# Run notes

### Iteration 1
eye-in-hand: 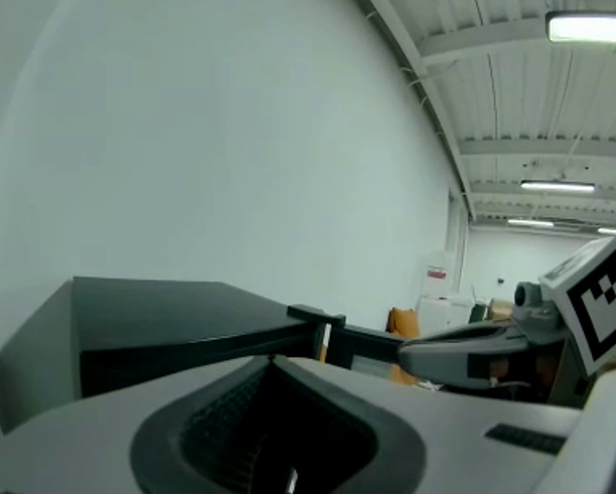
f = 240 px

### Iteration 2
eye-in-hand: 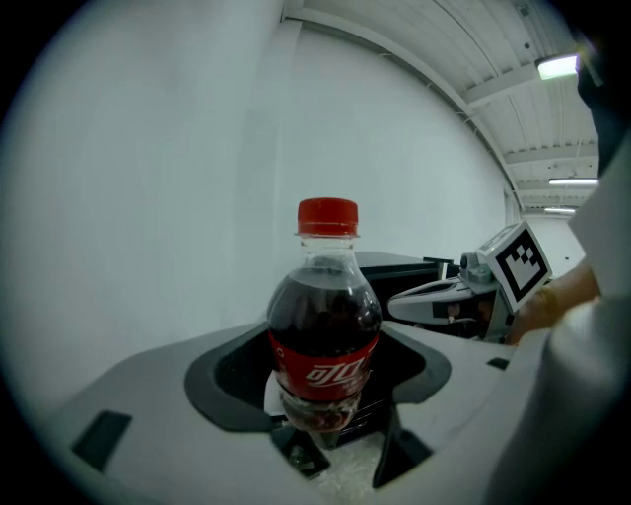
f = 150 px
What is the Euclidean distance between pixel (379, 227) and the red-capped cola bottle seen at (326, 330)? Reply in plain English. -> Between pixel (379, 227) and the red-capped cola bottle seen at (326, 330), the distance is 0.76 meters.
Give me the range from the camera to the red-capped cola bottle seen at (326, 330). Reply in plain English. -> The z-distance from the camera to the red-capped cola bottle seen at (326, 330) is 0.08 meters.
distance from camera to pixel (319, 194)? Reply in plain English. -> In camera coordinates, pixel (319, 194) has a depth of 0.63 meters.
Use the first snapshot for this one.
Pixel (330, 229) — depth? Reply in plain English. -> Measured from the camera, pixel (330, 229) is 1.05 meters away.
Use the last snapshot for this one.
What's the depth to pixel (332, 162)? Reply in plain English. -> Seen from the camera, pixel (332, 162) lies at a depth of 0.62 meters.
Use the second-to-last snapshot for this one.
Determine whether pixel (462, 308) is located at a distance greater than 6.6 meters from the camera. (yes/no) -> no
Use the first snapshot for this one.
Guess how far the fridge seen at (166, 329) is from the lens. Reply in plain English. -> The image puts the fridge seen at (166, 329) at a depth of 0.25 meters.
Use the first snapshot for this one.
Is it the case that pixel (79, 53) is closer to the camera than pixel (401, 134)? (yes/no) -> yes
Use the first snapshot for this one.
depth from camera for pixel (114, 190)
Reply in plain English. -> Pixel (114, 190) has a depth from the camera of 0.41 meters.
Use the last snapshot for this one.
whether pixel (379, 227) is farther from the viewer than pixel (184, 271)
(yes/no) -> yes
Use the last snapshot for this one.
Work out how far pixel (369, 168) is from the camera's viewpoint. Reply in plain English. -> Looking through the camera, pixel (369, 168) is about 0.69 meters away.
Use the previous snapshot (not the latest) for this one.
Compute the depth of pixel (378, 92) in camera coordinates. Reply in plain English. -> The range from the camera to pixel (378, 92) is 1.35 meters.
